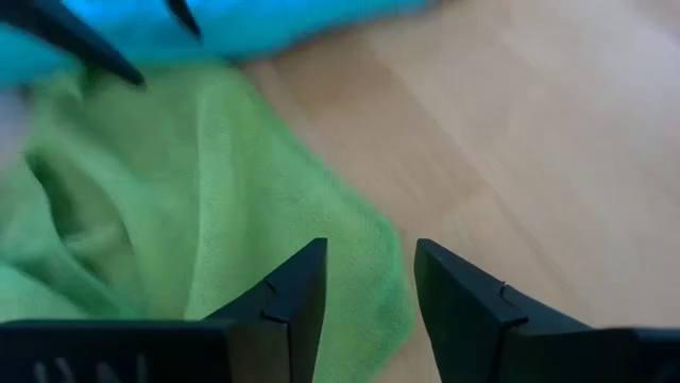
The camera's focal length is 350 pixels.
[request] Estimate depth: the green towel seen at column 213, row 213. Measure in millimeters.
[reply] ~157 millimeters
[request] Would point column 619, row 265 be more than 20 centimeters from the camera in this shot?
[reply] No
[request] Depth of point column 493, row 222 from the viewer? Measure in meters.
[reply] ~0.140 meters
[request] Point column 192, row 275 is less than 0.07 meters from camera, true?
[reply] No
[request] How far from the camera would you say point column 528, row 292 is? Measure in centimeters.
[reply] ~13.1 centimeters
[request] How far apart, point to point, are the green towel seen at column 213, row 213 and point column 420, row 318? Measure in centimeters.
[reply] ~10.1 centimeters
